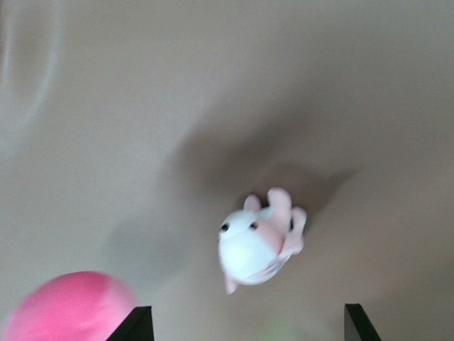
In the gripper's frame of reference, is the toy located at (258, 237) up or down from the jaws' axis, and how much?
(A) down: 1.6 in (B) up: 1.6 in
(A)

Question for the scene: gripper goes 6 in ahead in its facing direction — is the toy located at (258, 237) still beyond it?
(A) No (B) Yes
(B)

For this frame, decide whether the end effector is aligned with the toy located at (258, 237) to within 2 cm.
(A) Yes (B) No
(B)

